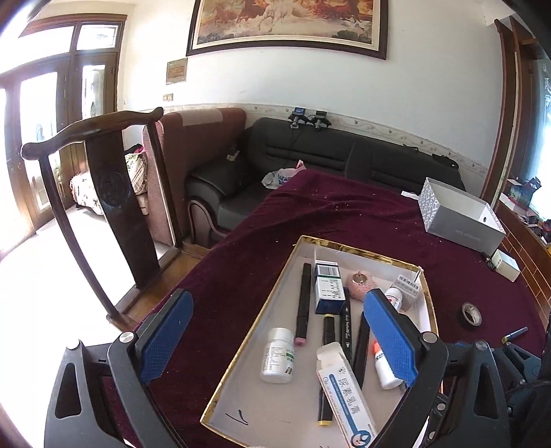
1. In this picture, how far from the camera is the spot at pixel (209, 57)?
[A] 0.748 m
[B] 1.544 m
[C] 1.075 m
[B] 1.544 m
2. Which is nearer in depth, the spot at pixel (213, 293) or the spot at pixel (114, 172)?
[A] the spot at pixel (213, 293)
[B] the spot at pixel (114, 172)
[A] the spot at pixel (213, 293)
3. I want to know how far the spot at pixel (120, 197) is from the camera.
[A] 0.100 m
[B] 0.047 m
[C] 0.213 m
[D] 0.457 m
[D] 0.457 m
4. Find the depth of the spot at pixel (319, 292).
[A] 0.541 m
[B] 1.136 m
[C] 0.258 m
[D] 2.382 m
[C] 0.258 m
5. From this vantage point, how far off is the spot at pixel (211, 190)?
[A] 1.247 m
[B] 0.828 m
[A] 1.247 m
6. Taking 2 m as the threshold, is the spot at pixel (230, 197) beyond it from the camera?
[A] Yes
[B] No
[B] No
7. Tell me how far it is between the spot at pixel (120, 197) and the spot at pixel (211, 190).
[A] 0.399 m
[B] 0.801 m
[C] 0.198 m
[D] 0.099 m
[B] 0.801 m
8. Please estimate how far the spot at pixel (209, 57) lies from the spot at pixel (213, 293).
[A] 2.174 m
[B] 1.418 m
[A] 2.174 m
